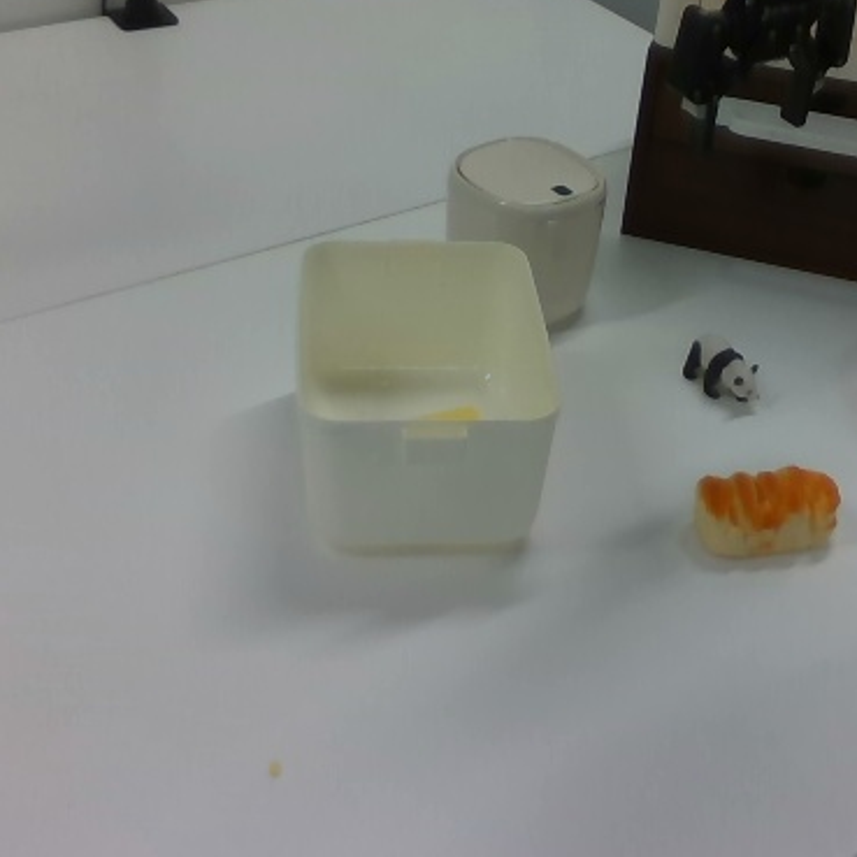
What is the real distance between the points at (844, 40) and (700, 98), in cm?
12.7
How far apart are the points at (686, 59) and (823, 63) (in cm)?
12.3
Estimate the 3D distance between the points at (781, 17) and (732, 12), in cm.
3.7
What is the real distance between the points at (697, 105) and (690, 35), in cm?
5.4
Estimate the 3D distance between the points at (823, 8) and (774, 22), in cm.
4.6
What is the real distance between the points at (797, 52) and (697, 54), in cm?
10.3
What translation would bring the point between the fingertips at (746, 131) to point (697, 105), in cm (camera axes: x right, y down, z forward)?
-4.2, -1.2, -4.9
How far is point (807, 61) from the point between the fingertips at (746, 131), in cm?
6.7
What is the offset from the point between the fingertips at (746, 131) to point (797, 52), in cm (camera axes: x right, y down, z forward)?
3.4, -5.4, -2.1
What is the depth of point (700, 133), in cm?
100.6
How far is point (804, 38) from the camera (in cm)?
99.5
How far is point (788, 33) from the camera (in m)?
0.994
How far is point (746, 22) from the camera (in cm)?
96.6
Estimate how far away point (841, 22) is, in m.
1.017
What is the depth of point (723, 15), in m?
0.962
